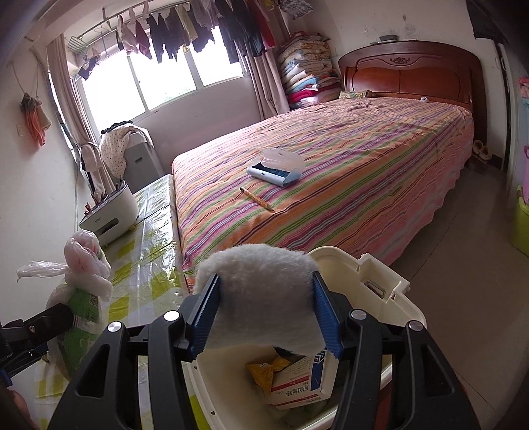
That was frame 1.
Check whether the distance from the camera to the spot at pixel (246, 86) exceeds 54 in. Yep.
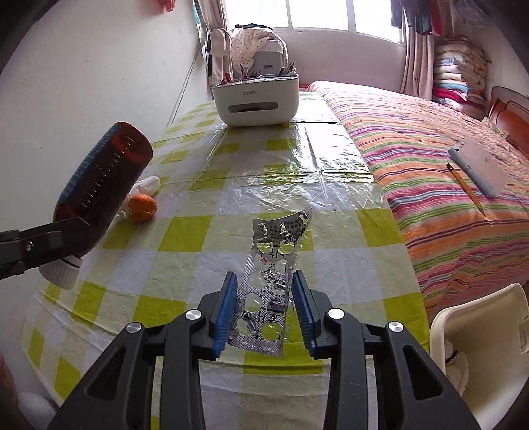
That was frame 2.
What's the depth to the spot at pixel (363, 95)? About 28.7 in.
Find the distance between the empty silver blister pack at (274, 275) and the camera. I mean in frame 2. About 4.8 in.
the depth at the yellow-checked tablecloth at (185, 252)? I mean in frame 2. About 8.1 in.
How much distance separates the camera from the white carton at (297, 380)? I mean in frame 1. About 8.1 in.
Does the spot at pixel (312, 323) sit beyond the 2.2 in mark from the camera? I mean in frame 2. Yep.
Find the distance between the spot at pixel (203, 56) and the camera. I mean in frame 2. About 43.5 in.
